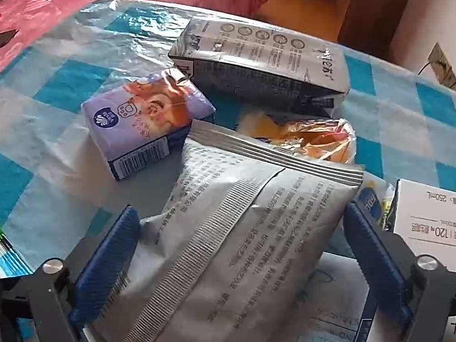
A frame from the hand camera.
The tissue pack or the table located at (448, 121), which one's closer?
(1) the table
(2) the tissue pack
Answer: (2) the tissue pack
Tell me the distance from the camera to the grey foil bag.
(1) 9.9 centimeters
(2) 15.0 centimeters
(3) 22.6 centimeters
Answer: (1) 9.9 centimeters
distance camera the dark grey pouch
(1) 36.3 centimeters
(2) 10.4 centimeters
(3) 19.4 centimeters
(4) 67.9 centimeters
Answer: (3) 19.4 centimeters
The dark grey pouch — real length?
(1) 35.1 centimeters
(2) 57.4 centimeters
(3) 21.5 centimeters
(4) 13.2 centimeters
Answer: (4) 13.2 centimeters
